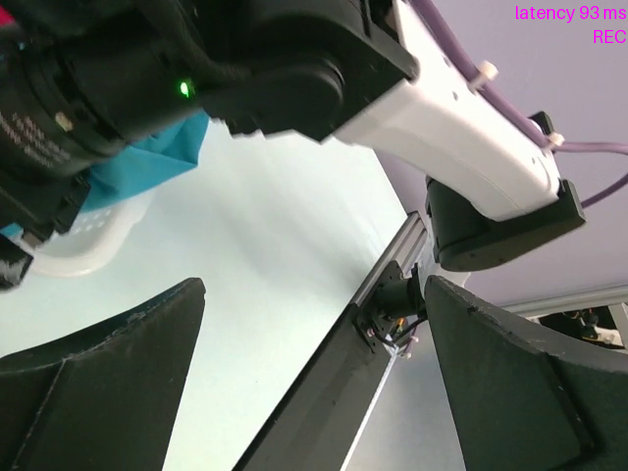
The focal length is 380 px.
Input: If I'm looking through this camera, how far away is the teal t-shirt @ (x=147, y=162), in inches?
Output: around 10.0 inches
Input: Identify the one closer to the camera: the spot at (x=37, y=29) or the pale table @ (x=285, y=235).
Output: the spot at (x=37, y=29)
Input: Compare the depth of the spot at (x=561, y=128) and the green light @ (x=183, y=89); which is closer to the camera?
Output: the green light @ (x=183, y=89)
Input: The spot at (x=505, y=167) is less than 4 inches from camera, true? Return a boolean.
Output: false
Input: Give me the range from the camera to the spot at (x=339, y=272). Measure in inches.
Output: around 24.1 inches
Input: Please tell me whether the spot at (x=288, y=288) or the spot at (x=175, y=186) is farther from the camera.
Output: the spot at (x=288, y=288)
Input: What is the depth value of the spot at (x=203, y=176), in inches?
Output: around 18.1 inches
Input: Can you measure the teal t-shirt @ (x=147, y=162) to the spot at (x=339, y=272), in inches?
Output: around 15.7 inches
